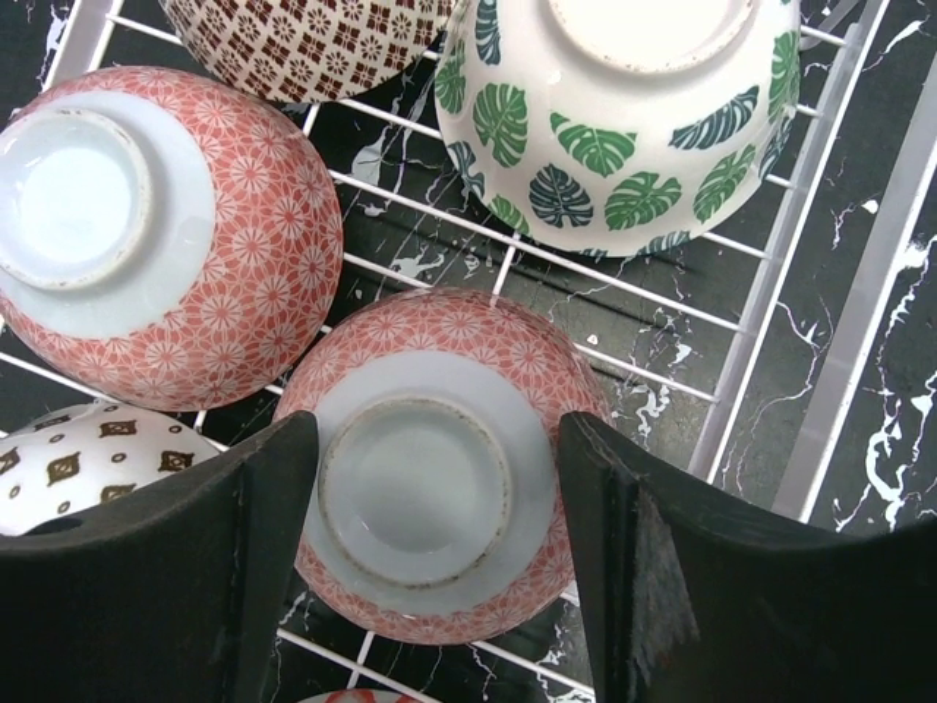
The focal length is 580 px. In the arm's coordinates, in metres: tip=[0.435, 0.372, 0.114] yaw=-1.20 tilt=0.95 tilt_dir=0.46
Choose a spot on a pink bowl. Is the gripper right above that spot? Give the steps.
Pink bowl: pixel (439, 340)
Where the gripper would land: (438, 421)
Offset right in the picture ~ -0.001 m
Offset up in the picture ~ 0.022 m
Picture right, in the arm's axes = (cos(yaw), sin(yaw)) = (cos(-1.20), sin(-1.20)) = (0.362, -0.932)
Picture up, in the arm's axes = (-sin(yaw), cos(yaw)) = (0.932, 0.362)
Move = offset right * picture right + offset up * picture up = -0.001 * (0.362, -0.932) + 0.022 * (0.932, 0.362) = (0.020, 0.009) m
Target = tip + move = (0.435, 0.372) + (0.020, 0.009) = (0.455, 0.381) m
Length of the move = sqrt(0.020**2 + 0.009**2) = 0.022 m
Lined up (within 0.02 m)? 0.022 >= 0.02, so no
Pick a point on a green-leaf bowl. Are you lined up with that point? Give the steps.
Green-leaf bowl: pixel (615, 101)
Where the gripper would land: (438, 421)
Offset right in the picture ~ 0.046 m
Offset up in the picture ~ 0.084 m
Picture right, in the arm's axes = (cos(yaw), sin(yaw)) = (cos(-1.20), sin(-1.20)) = (0.362, -0.932)
Picture up, in the arm's axes = (-sin(yaw), cos(yaw)) = (0.932, 0.362)
Move = offset right * picture right + offset up * picture up = 0.046 * (0.362, -0.932) + 0.084 * (0.932, 0.362) = (0.095, -0.012) m
Target = tip + move = (0.435, 0.372) + (0.095, -0.012) = (0.530, 0.360) m
Length of the move = sqrt(0.095**2 + (-0.012)**2) = 0.096 m
Lined up (within 0.02 m)? 0.096 >= 0.02, so no
